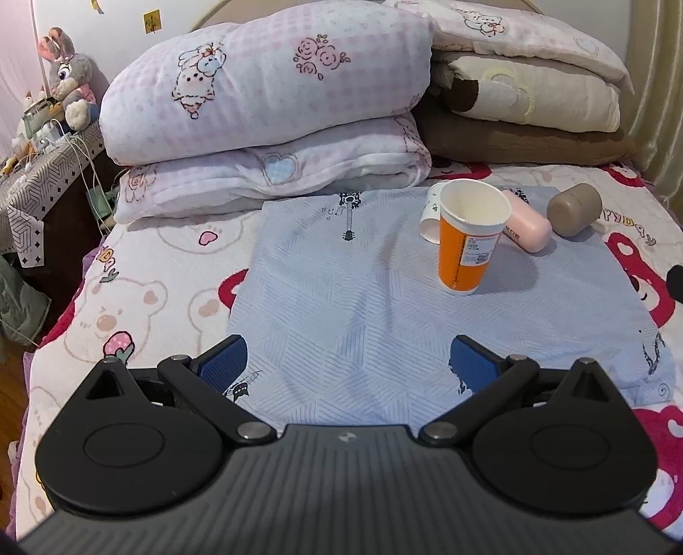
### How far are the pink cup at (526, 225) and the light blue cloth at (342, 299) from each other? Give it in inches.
11.7

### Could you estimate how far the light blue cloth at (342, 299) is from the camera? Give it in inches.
16.5

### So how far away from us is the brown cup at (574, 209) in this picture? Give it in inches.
16.3

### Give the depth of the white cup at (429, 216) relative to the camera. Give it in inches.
17.8

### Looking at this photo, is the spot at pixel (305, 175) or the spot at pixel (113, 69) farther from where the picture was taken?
spot at pixel (113, 69)

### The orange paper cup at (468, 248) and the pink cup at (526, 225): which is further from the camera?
pink cup

